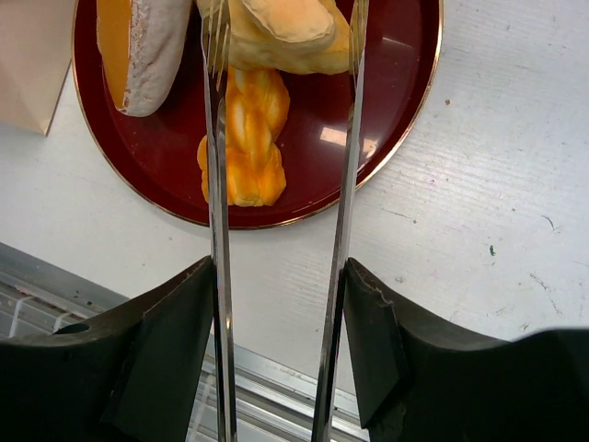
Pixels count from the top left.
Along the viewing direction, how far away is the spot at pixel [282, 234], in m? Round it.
0.31
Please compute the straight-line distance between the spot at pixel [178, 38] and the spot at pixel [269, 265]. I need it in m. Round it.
0.19
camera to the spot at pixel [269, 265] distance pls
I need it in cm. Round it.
31
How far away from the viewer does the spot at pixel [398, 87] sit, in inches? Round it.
11
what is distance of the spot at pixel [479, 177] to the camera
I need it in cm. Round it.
28
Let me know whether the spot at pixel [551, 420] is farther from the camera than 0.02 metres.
Yep
